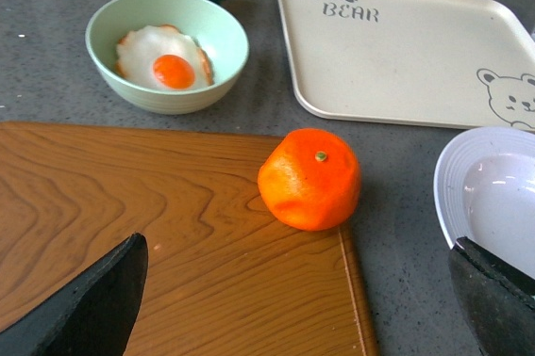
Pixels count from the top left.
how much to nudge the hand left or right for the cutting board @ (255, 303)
Left by 0.5 in.
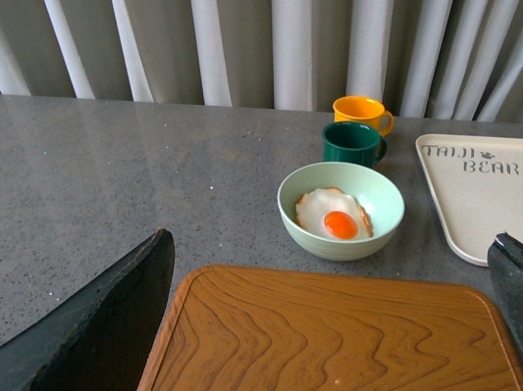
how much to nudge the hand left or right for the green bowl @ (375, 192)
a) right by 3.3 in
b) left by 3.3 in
a
